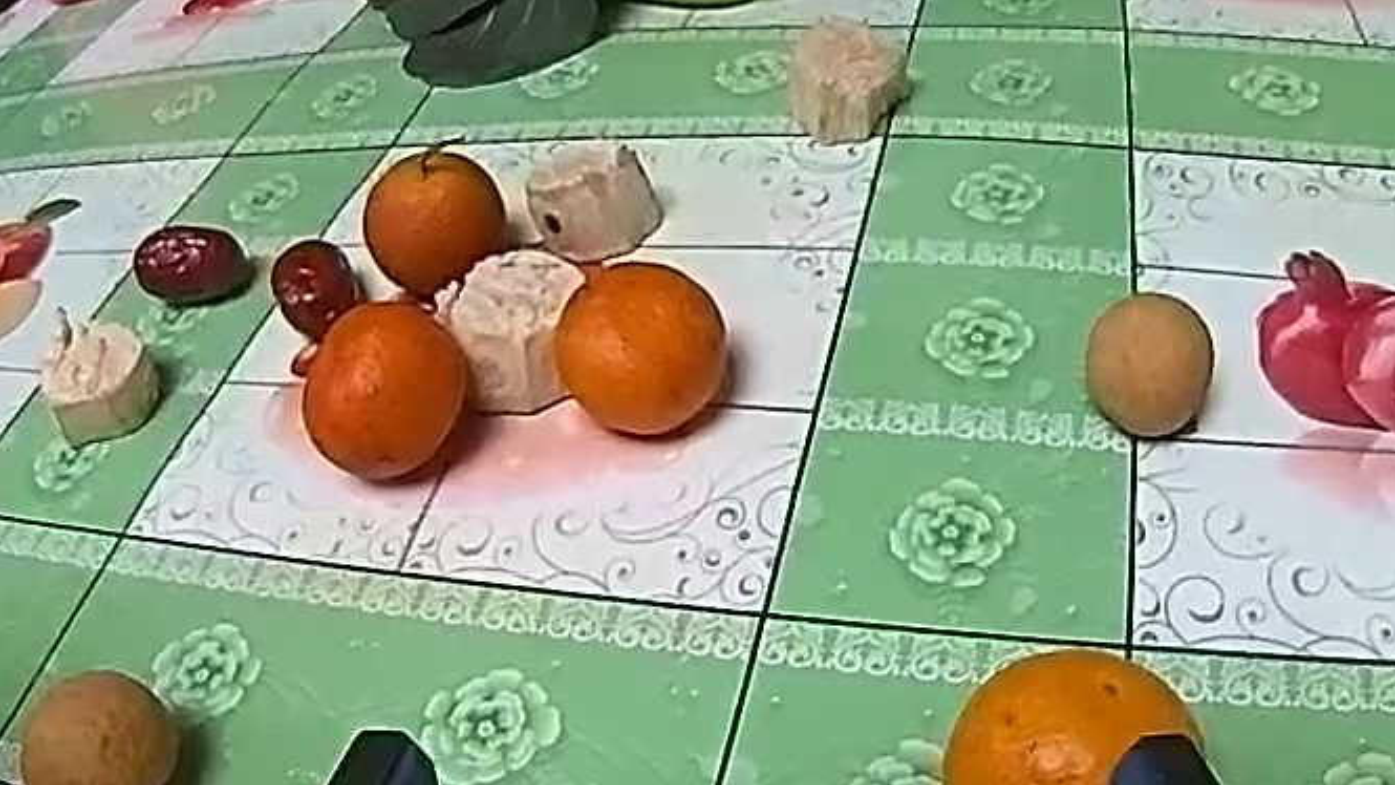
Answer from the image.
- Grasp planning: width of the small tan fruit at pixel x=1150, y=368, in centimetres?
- ~2.3 centimetres
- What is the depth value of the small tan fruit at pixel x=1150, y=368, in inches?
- ~8.3 inches
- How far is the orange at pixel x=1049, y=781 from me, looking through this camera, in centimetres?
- ~15.3 centimetres
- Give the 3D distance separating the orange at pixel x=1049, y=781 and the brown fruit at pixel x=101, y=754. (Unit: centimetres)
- ~13.9 centimetres
